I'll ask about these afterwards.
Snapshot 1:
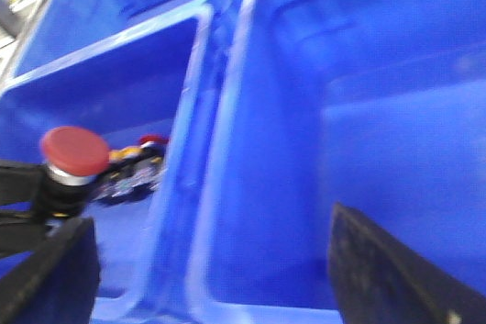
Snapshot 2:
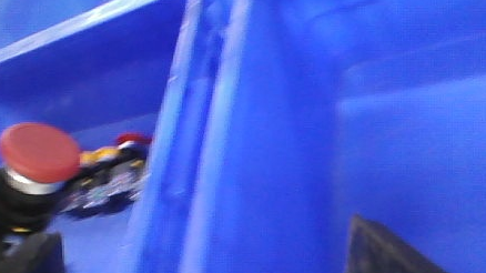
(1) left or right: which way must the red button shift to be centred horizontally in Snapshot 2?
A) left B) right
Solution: B)
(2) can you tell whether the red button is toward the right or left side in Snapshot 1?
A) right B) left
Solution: B)
